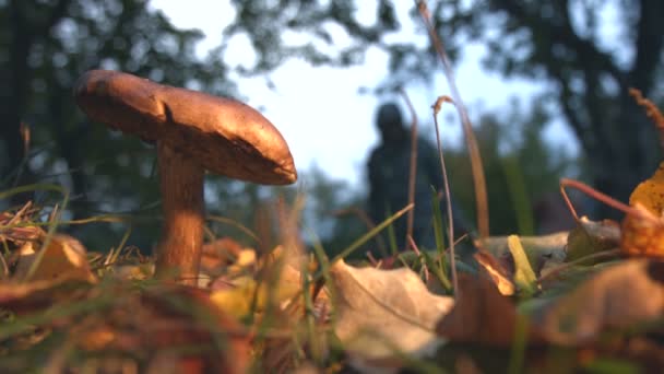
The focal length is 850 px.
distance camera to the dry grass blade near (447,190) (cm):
31
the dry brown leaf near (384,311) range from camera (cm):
27
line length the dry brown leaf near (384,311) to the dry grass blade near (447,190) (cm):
6
